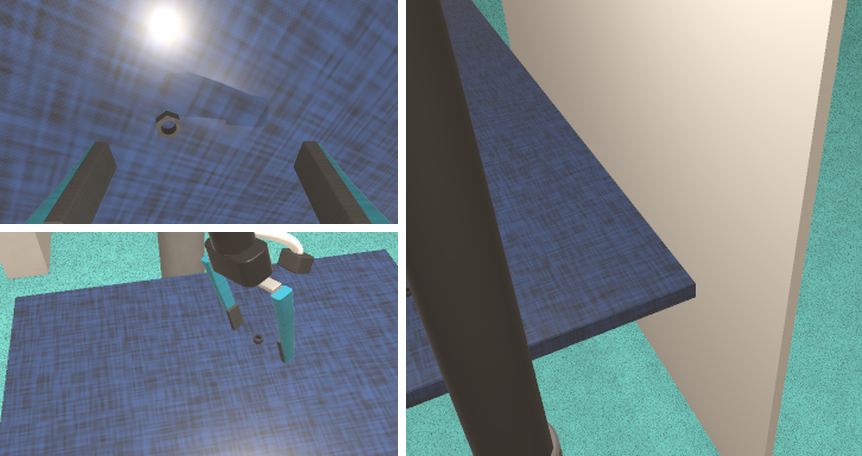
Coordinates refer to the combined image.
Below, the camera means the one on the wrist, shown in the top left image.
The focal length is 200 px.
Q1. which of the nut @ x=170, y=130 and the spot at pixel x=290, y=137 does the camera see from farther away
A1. spot at pixel x=290, y=137

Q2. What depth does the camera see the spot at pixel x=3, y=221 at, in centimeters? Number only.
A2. 11.8

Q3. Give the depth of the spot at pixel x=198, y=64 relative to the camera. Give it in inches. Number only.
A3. 4.0

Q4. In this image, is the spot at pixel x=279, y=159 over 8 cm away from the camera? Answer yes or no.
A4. yes

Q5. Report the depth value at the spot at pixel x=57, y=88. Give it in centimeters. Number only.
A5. 9.4

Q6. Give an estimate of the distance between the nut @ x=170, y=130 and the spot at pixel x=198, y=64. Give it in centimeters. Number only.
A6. 4.0

